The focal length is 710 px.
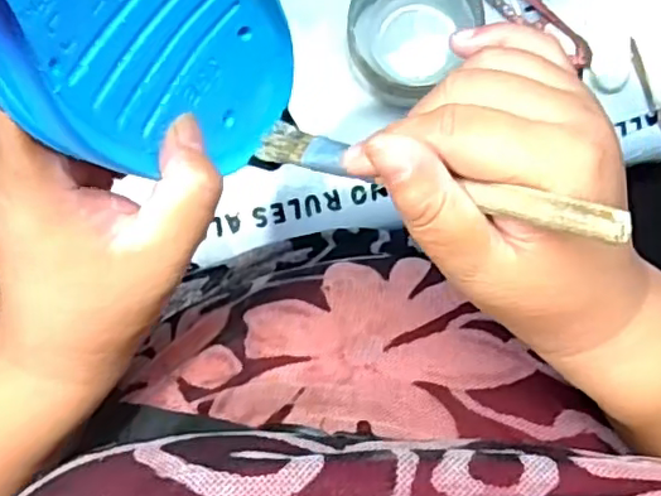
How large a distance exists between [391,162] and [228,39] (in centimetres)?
8.9

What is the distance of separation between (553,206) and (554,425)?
0.417 ft

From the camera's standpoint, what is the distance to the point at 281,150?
0.956ft

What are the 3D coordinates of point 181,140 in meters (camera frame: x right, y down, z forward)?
(-0.052, -0.038, 0.256)

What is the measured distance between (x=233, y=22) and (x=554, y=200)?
0.133 meters

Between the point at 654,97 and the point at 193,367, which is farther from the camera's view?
the point at 654,97

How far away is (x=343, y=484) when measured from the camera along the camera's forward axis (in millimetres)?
216

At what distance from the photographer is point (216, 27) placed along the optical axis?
10.04 inches

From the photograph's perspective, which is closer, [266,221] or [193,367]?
[193,367]

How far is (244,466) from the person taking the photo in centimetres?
21.2

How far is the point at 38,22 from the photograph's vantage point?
190 mm

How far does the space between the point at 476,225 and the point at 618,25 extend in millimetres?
313

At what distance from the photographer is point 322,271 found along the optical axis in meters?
0.370

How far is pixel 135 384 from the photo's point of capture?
1.130ft

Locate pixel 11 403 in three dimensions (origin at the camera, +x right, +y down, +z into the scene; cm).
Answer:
(-11.5, 5.6, 26.7)

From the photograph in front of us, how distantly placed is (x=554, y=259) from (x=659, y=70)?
1.006 ft

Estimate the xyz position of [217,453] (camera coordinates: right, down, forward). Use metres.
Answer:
(-0.034, 0.063, 0.222)

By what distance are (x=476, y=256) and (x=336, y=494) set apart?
0.281 feet

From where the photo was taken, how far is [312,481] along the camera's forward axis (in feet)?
0.704

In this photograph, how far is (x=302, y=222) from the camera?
0.475 meters
